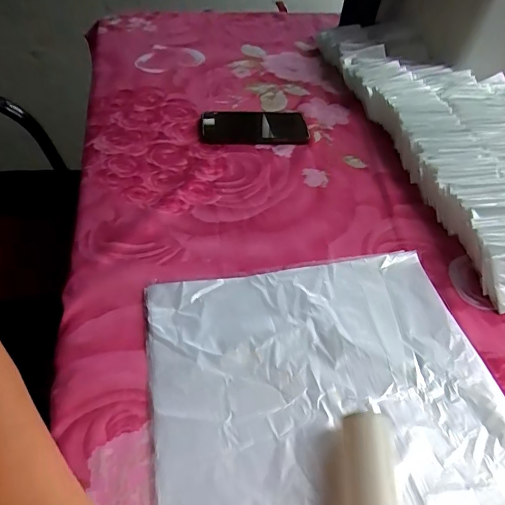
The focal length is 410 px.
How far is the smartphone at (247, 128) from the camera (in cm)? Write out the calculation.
Edges: (198, 128), (307, 128)
Physical size parallel to the image plane ≈ 17.1 cm
Size in pixels = 307 - 198 = 109 px
Distance from the camera = focal length · physical size / size in pixels = 410 · 17.1 / 109 = 64.3 cm
